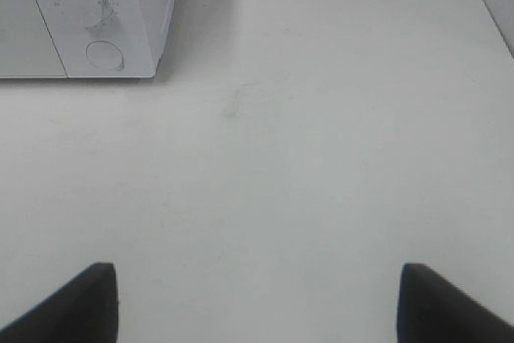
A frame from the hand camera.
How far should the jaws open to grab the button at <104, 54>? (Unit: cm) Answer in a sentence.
The button at <104, 54> has a width of 3.6 cm.
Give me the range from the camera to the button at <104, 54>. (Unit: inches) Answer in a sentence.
From the viewpoint of this photo, the button at <104, 54> is 19.4 in away.
